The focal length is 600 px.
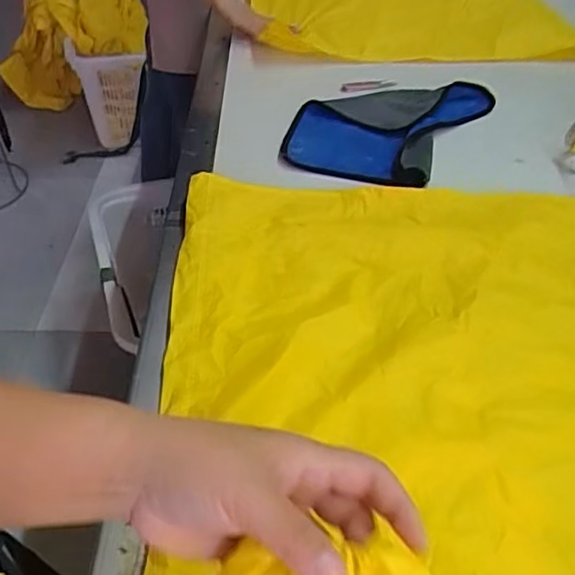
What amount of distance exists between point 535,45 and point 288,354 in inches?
43.82

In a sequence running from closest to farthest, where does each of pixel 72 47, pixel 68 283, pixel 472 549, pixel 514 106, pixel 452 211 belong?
pixel 472 549
pixel 452 211
pixel 514 106
pixel 68 283
pixel 72 47

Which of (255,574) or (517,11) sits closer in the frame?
(255,574)

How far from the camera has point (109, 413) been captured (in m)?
0.289

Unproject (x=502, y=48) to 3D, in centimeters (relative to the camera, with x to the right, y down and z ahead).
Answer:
(48.0, -53.3, 134.1)

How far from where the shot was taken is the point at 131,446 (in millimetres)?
279

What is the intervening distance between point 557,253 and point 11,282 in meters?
1.915

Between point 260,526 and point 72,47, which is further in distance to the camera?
point 72,47

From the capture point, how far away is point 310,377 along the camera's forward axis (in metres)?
0.578

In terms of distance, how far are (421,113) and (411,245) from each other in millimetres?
376

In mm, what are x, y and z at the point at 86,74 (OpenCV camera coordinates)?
(-839, -886, 2493)

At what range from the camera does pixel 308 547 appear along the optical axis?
252mm

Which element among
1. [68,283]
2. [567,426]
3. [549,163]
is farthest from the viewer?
[68,283]

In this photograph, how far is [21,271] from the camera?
7.021 feet

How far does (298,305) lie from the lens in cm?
66.9

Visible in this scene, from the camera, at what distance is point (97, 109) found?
255.4cm

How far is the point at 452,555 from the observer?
45.8 cm

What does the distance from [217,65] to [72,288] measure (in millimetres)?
1023

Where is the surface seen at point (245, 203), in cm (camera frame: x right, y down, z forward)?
(-5.8, -11.5, 81.8)

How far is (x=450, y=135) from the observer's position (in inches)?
39.71

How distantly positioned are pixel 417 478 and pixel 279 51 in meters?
0.978

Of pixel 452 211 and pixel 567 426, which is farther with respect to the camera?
pixel 452 211

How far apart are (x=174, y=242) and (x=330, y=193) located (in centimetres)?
23.4
